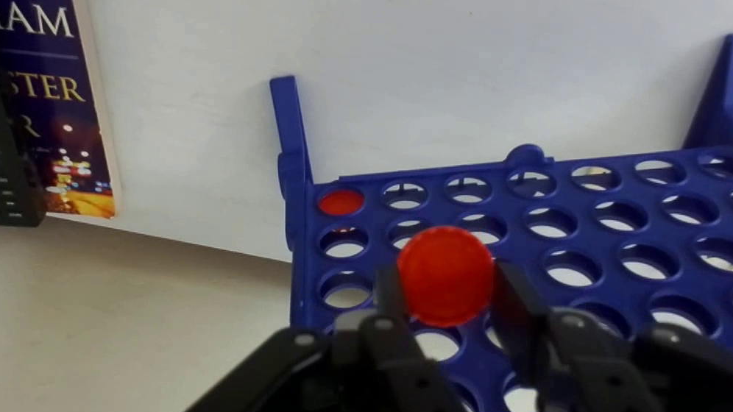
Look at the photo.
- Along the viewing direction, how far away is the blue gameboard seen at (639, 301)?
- 231mm.
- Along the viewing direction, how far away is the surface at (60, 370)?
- 338mm.
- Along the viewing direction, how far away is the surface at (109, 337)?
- 365mm.
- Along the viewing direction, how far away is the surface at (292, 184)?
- 297mm.
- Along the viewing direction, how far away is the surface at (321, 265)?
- 252mm.
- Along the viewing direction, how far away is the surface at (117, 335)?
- 368mm.
